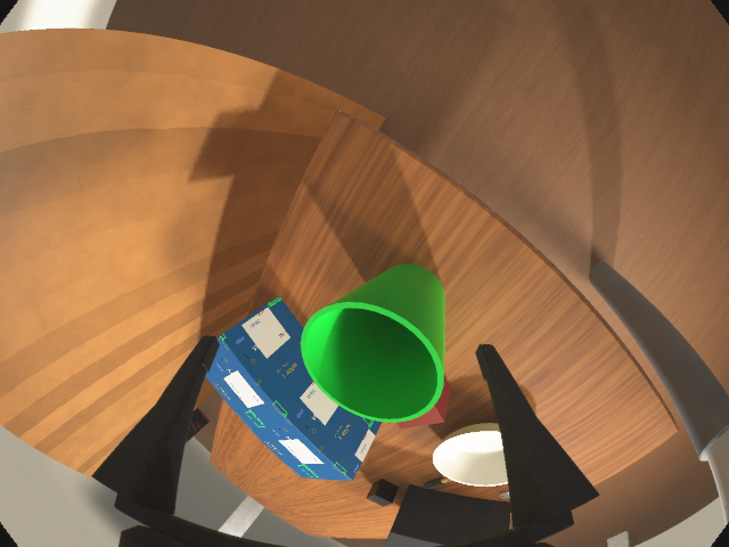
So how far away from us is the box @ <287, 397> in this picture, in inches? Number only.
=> 8.5
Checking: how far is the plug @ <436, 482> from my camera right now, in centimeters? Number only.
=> 27.7
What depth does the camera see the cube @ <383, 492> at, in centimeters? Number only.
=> 31.2
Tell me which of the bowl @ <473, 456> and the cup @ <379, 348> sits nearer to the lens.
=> cup
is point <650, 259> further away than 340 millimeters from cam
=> yep
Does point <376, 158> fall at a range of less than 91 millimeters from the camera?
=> nope
